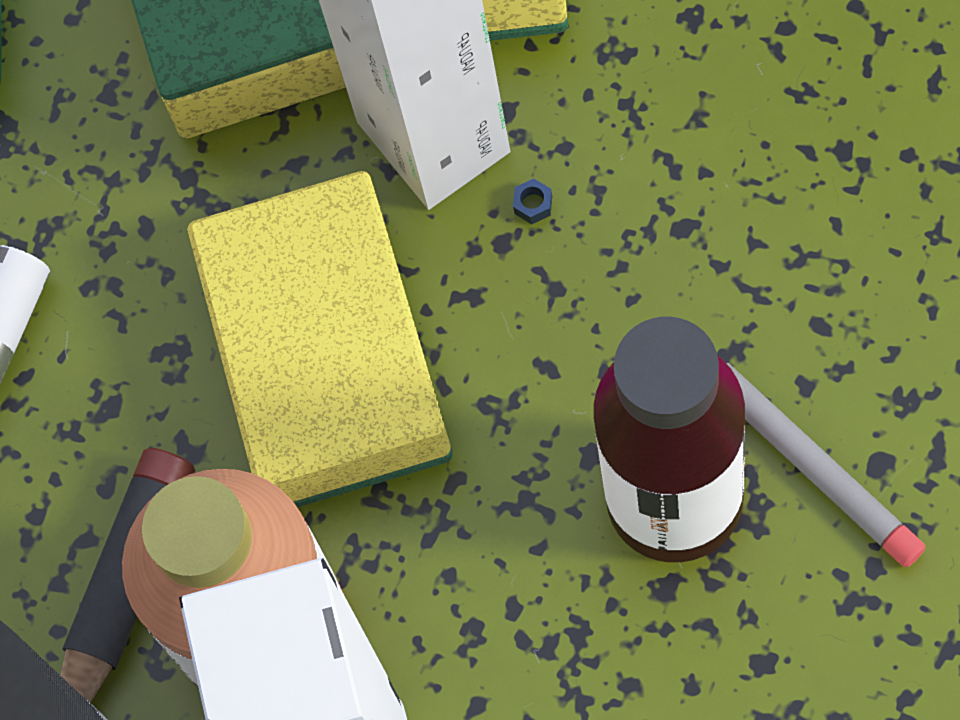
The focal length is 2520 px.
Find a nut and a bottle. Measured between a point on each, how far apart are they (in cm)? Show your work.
Nut: at (532, 190), depth: about 88.3 cm
Bottle: at (671, 441), depth: about 73.9 cm
Offset across the image: about 9.1 cm
Depth offset = 88.3 - 73.9 = 14.4 cm
Total distance = sqrt(offset across the image^2 + depth offset^2) = sqrt(9.1^2 + 14.4^2) = 17.0 cm
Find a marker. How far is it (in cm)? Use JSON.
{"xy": [105, 589], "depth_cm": 83.0}
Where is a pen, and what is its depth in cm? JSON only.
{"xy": [829, 476], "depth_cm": 83.0}
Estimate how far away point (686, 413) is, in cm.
72.2
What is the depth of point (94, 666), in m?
0.824
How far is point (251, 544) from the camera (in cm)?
74.2
